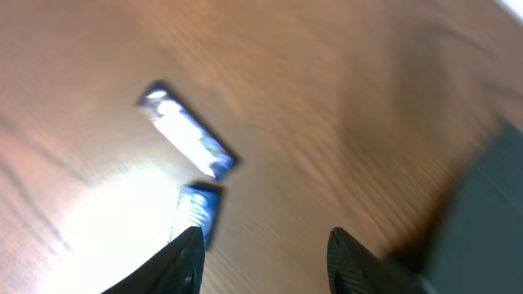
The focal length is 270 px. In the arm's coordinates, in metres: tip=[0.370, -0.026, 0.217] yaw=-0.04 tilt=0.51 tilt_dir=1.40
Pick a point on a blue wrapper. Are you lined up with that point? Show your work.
Blue wrapper: pixel (184, 131)
Spot straight below the gripper: (248, 184)
Gap right in the picture ≈ -0.077 m
Gap up in the picture ≈ 0.064 m
Picture right, in the arm's axes = (cos(yaw), sin(yaw)) = (cos(-0.04), sin(-0.04)) = (0.999, -0.040)
Picture up, in the arm's axes = (-sin(yaw), cos(yaw)) = (0.040, 0.999)
Move = gap right × picture right + gap up × picture up = -0.077 × (0.999, -0.040) + 0.064 × (0.040, 0.999) = (-0.074, 0.067) m
Target = tip + move = (0.370, -0.026) + (-0.074, 0.067) = (0.296, 0.041) m
Distance to move = √((-0.074)² + 0.067²) = 0.100 m
Lined up (within 0.02 m)? 0.100 ≥ 0.02, so no
